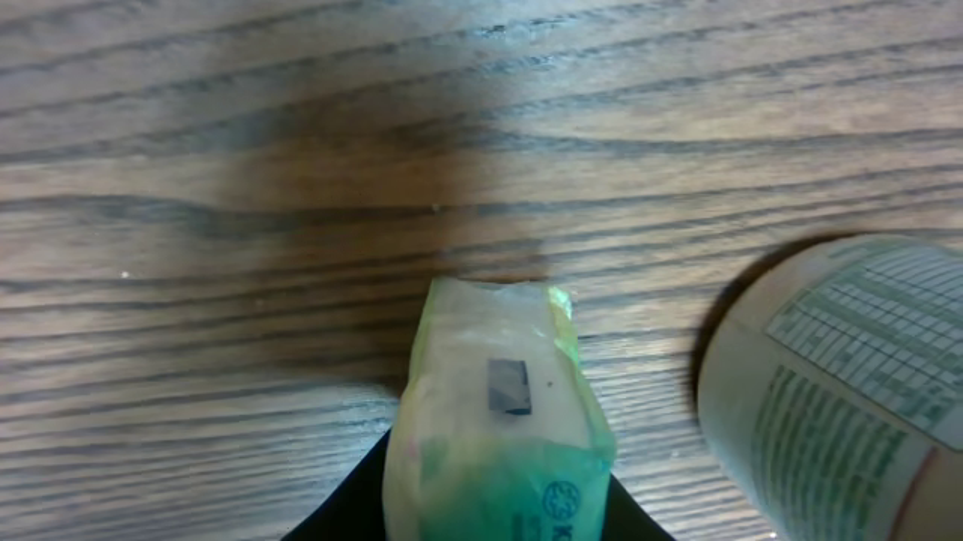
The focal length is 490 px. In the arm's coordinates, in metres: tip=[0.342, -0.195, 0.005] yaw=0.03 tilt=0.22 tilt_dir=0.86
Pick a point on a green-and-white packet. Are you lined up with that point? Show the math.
Green-and-white packet: pixel (504, 406)
Spot straight below the gripper: (469, 405)
Offset right in the image ≈ 0.000 m
Offset up in the image ≈ 0.024 m
Image right, in the arm's axes = (cos(yaw), sin(yaw)) = (cos(0.03), sin(0.03)) = (1.000, 0.030)
Image up, in the arm's axes = (-sin(yaw), cos(yaw)) = (-0.030, 1.000)
Move = offset right × image right + offset up × image up = 0.000 × (1.000, 0.030) + 0.024 × (-0.030, 1.000) = (-0.001, 0.024) m
Target = tip + move = (0.342, -0.195) + (-0.001, 0.024) = (0.341, -0.171) m
Length of the move = √((-0.001)² + 0.024²) = 0.024 m
Lined up (within 0.02 m)? 0.024 ≥ 0.02, so no
